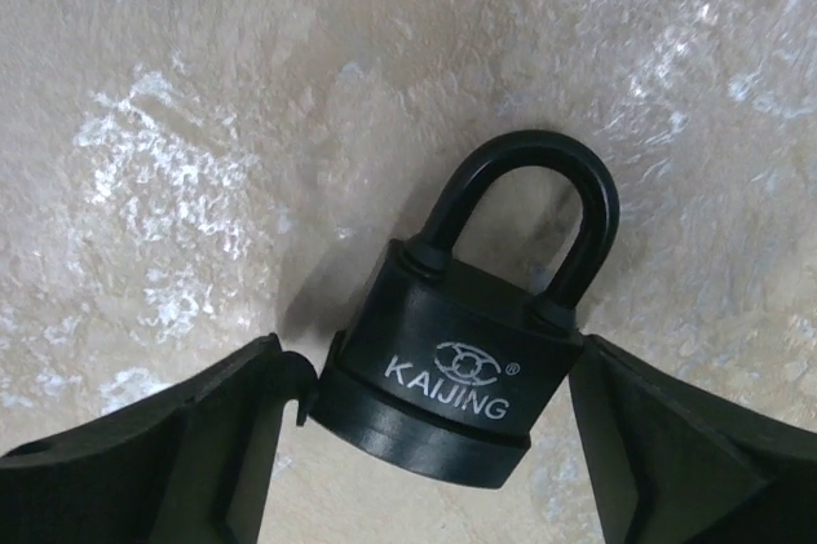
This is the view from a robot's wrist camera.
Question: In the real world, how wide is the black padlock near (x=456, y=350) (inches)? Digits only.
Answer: 2.0

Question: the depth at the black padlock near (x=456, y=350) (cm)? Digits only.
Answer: 12.7

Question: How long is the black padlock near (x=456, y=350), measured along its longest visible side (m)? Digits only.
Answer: 0.086

